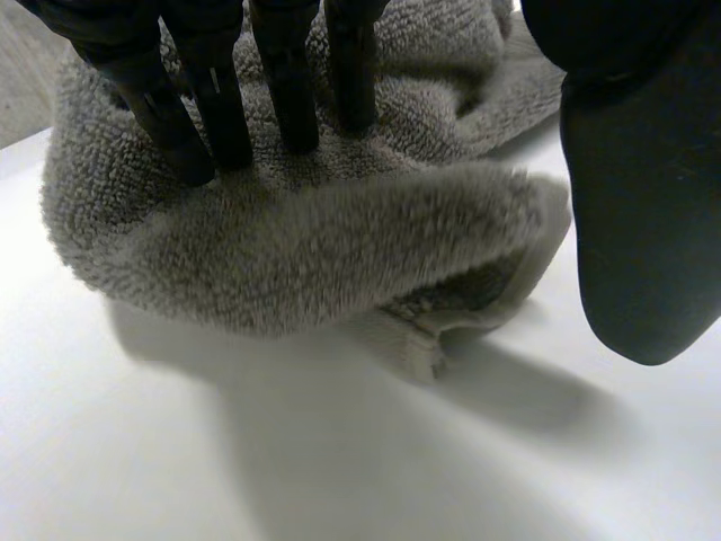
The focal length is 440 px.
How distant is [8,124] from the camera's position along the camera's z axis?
1.750 feet

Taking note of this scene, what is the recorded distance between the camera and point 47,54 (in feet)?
1.754
